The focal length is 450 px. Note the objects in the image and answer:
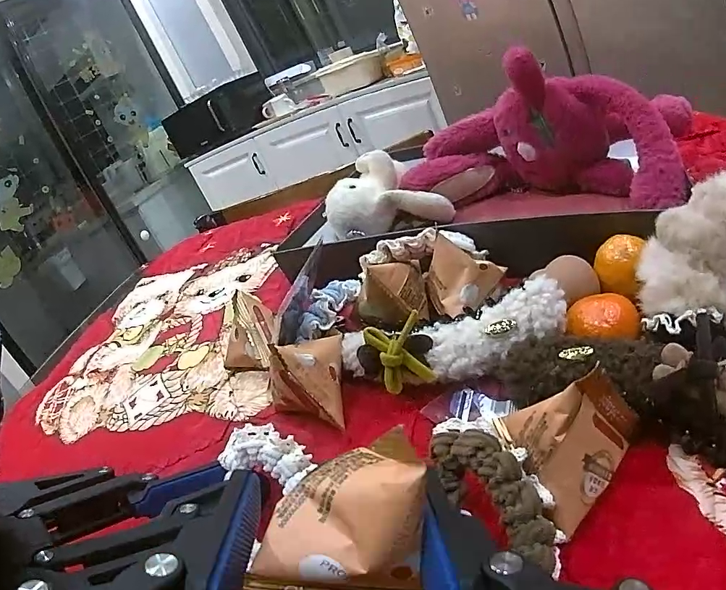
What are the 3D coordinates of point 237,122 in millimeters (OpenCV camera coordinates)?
(-557, -806, 1884)

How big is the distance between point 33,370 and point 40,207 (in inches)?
26.90

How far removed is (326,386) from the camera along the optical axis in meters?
0.222

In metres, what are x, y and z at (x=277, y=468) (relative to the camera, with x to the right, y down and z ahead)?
(-0.035, 0.072, 0.173)

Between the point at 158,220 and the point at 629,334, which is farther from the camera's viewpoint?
the point at 158,220

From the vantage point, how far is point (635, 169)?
33.2cm

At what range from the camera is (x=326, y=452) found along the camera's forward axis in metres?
0.211

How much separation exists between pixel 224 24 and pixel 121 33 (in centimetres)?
59.1

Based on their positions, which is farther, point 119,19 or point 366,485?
point 119,19

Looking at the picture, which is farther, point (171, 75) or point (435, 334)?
point (171, 75)

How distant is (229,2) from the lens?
195.2 cm

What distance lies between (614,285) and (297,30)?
2.294m

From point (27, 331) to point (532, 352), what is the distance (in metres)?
1.850

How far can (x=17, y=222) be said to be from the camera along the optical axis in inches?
54.60

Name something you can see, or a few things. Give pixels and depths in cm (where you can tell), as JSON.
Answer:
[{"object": "tan snack packet", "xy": [347, 517], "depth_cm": 9.0}, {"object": "brown braided band", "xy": [506, 495]}]

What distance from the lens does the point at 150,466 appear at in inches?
9.78

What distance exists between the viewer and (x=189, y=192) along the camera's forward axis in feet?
7.209

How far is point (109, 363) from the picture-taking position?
1.343 ft
